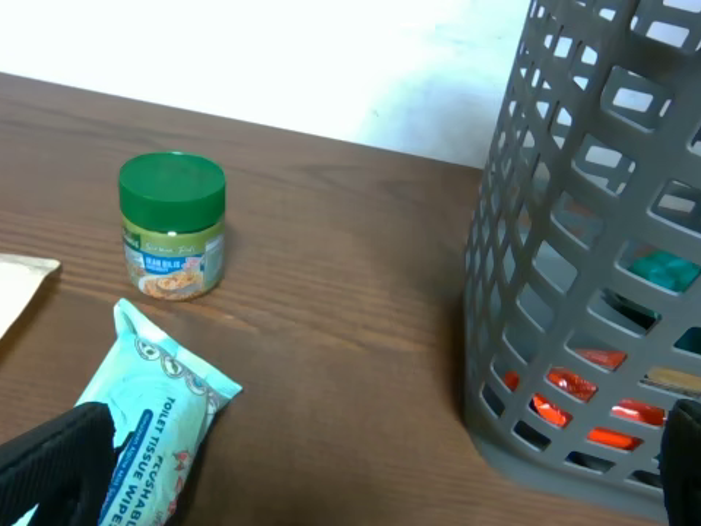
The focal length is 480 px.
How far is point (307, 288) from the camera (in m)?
0.372
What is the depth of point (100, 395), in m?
0.201
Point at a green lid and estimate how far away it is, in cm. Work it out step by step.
Position in the image: (171, 183)
Edge pixels: (120, 192), (225, 192)
Apparent size = 225 − 120 = 105 px
Real size ≈ 6.2 cm
Depth = focal length × real size / apparent size = 480 × 6.2 / 105 = 28.3 cm
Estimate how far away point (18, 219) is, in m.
0.370
